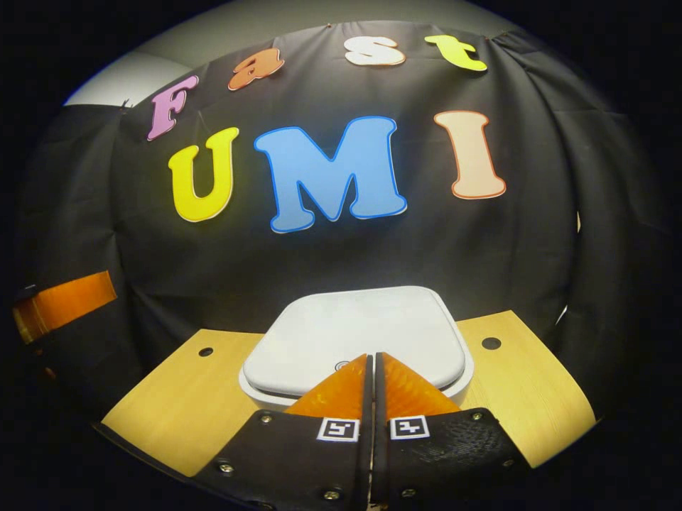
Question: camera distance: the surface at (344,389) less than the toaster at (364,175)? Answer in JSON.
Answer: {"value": null}

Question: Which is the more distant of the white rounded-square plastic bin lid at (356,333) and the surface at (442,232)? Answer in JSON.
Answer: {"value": "surface at (442,232)"}

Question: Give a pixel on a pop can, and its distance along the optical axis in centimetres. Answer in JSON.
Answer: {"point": null, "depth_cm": null}

